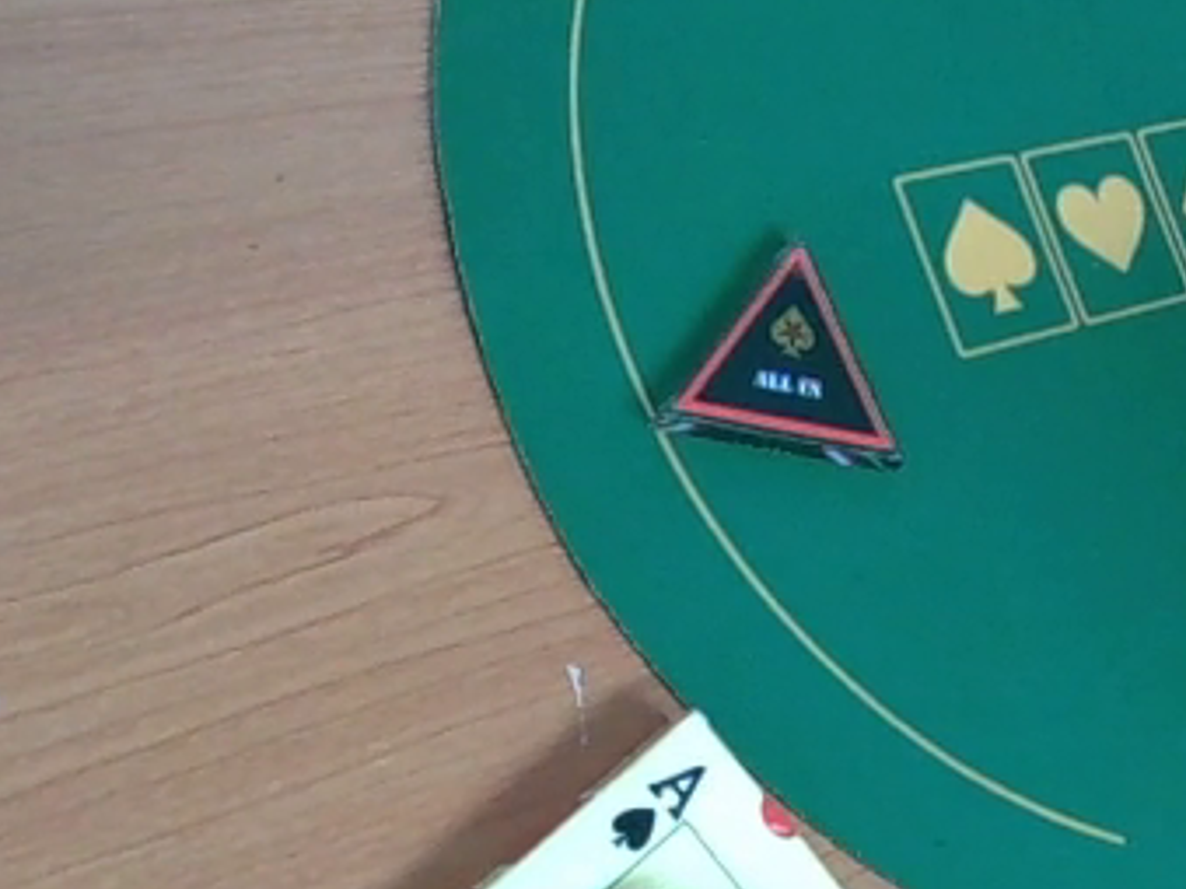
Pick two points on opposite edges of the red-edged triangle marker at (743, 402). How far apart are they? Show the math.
True size ≈ 5.2 cm
Edges: (678, 432), (853, 353)
Size in pixels = sqrt((853 - 678)^2 + (432 - 353)^2) = 192 px
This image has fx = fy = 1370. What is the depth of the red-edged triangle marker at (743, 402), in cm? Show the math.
Depth = focal length * true size / size in pixels = 1370 * 5.2 / 192 = 37.1 cm
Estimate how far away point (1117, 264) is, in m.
0.413
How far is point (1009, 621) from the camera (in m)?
0.377
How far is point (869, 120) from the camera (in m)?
0.391
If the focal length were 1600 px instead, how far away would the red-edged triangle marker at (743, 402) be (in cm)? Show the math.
Depth = focal length * true size / size in pixels = 1600 * 5.2 / 192 = 43.3 cm
